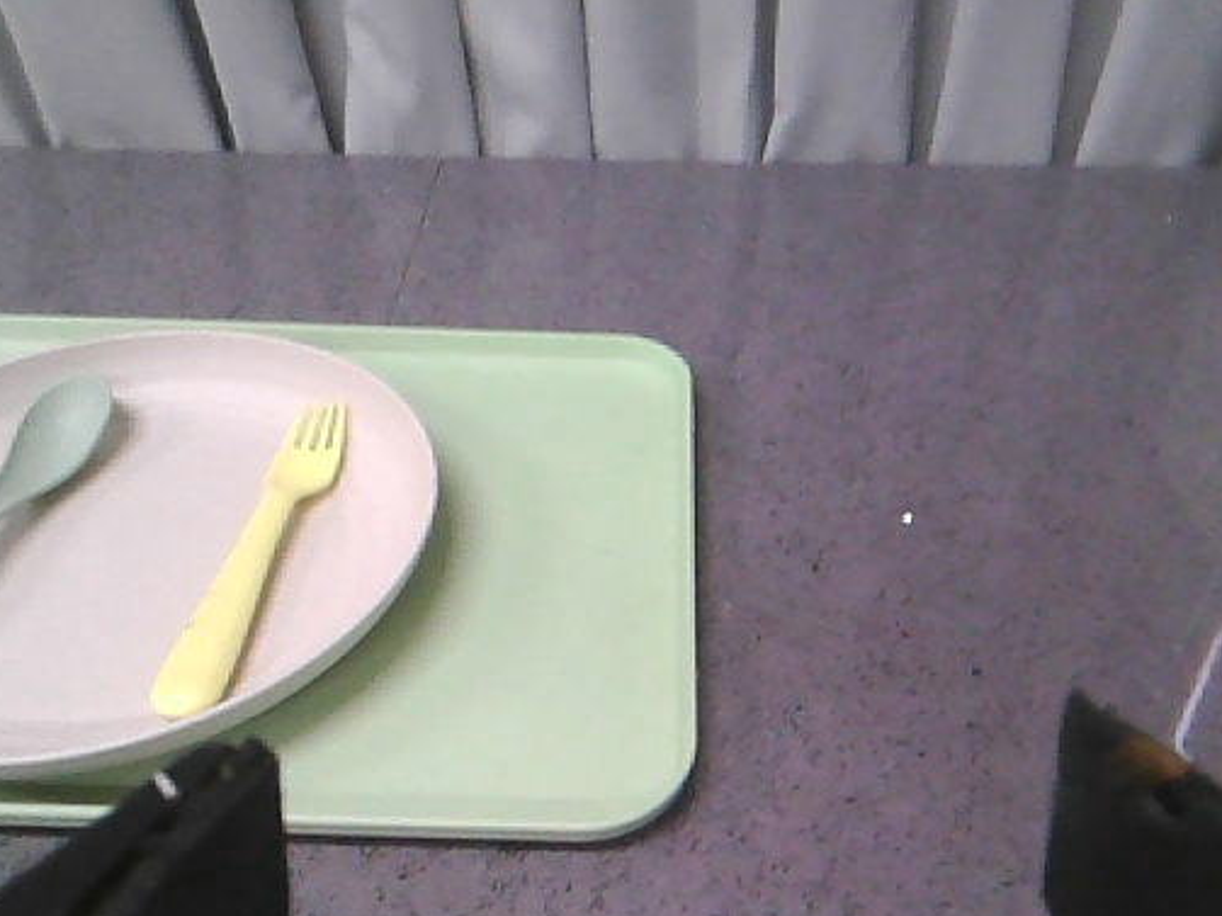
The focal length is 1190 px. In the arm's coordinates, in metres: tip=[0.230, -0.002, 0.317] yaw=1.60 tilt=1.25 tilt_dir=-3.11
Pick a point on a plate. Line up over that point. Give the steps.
Plate: pixel (112, 594)
Spot straight below the gripper: below the picture
Offset right in the picture ≈ -0.192 m
Offset up in the picture ≈ 0.234 m
Picture right, in the arm's axes = (cos(yaw), sin(yaw)) = (cos(1.60), sin(1.60)) = (-0.029, 1.000)
Picture up, in the arm's axes = (-sin(yaw), cos(yaw)) = (-1.000, -0.029)
Move = offset right × picture right + offset up × picture up = -0.192 × (-0.029, 1.000) + 0.234 × (-1.000, -0.029) = (-0.228, -0.199) m
Target = tip + move = (0.230, -0.002) + (-0.228, -0.199) = (0.002, -0.201) m
Length of the move = √((-0.228)² + (-0.199)²) = 0.303 m
Lined up before the move (within 0.02 m)? 0.303 ≥ 0.02, so no
